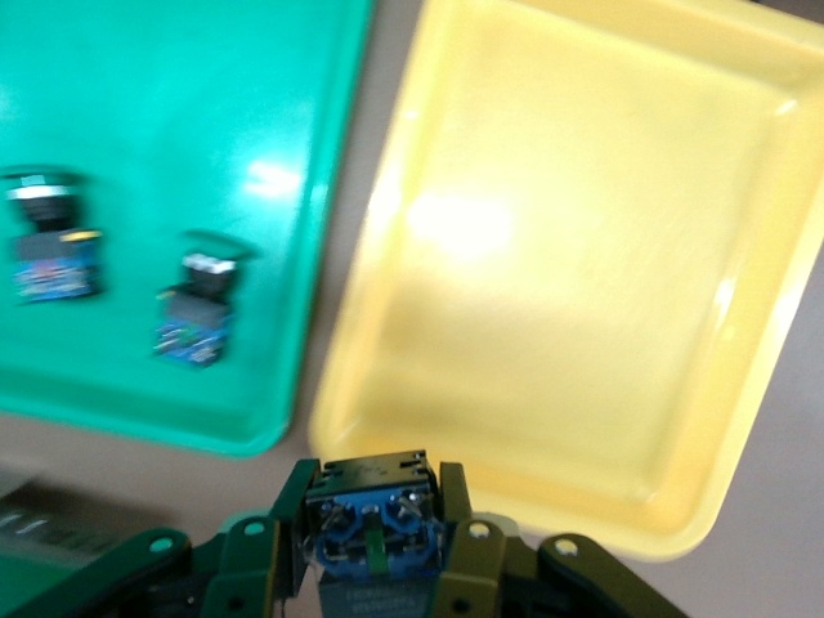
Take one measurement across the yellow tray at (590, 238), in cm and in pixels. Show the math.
Physical size: about 26.3 cm
Opposite edges: (374, 194), (794, 307)
Size in pixels = sqrt((794 - 374)^2 + (307 - 194)^2) = 435 px
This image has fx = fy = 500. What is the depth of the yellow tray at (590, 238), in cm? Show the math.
Depth = focal length * physical size / size in pixels = 500 * 26.3 / 435 = 30.2 cm
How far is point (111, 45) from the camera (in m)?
0.296
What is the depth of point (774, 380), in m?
0.332
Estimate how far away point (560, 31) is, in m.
0.302
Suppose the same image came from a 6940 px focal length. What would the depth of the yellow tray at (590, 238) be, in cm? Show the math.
Depth = focal length * physical size / size in pixels = 6940 * 26.3 / 435 = 419.6 cm
